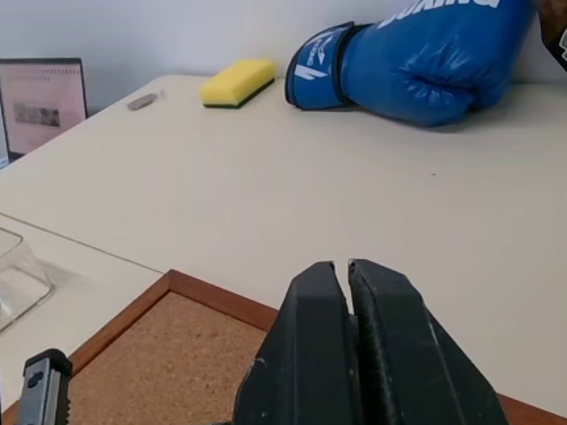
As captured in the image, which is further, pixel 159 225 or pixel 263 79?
pixel 263 79

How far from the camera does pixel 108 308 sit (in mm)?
413

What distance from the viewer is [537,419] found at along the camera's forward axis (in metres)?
0.236

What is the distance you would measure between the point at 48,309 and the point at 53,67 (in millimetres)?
687

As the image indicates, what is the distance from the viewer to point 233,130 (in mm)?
644

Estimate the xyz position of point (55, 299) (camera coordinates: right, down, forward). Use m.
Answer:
(-0.195, 0.075, 0.441)

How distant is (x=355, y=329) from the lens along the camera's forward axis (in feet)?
0.260

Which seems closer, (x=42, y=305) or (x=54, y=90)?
(x=42, y=305)

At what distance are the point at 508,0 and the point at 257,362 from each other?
47.7cm

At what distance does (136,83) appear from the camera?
967 millimetres

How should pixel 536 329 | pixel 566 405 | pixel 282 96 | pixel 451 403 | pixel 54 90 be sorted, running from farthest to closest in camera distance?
pixel 54 90
pixel 282 96
pixel 536 329
pixel 566 405
pixel 451 403

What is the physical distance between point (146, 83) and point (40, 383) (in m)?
0.859

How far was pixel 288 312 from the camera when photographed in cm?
7.6

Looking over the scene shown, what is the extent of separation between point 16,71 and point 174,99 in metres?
0.470

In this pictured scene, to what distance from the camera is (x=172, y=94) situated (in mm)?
824

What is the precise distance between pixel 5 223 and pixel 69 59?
1.497 ft

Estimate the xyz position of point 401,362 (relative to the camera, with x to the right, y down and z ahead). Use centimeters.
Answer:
(1.5, 1.9, 6.6)

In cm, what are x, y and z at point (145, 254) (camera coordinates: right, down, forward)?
(-12.3, 3.8, 46.5)

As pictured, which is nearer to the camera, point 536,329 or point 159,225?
point 536,329

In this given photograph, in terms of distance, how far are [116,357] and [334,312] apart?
30.9 centimetres

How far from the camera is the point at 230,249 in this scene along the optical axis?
43.6cm

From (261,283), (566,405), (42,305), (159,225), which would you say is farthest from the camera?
(159,225)

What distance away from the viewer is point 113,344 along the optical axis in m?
0.357
